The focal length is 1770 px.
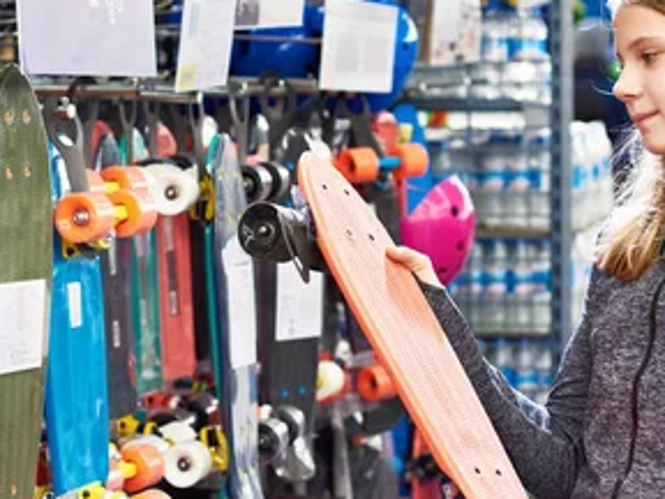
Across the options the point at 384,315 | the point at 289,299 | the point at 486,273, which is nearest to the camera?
the point at 384,315

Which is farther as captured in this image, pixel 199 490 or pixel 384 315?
pixel 199 490

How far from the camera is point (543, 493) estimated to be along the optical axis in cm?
214

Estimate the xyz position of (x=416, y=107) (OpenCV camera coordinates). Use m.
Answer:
(0.19, -0.32, 3.96)

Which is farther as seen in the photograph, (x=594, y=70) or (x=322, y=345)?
(x=594, y=70)

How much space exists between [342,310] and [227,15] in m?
0.75

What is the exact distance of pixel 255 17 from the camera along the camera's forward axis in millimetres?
2976

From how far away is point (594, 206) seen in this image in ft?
16.5

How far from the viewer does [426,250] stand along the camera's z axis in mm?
3352

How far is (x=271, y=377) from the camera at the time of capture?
2.90 m

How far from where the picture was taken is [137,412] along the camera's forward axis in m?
2.63

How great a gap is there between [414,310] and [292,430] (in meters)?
0.89

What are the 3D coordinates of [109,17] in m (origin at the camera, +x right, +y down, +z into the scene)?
(-0.29, -0.30, 2.33)

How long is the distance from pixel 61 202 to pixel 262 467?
82cm

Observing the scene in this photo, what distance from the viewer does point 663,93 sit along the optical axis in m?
1.92

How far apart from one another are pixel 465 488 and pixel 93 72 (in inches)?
31.1

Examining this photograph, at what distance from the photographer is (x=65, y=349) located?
7.73 ft

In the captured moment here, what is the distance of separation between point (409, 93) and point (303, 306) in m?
1.14

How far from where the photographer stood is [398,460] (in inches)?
151

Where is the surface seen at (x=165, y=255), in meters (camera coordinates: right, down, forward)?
(-0.26, 0.01, 2.73)

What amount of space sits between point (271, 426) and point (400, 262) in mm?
842

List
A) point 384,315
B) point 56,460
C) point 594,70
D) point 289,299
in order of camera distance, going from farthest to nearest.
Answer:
point 594,70, point 289,299, point 56,460, point 384,315
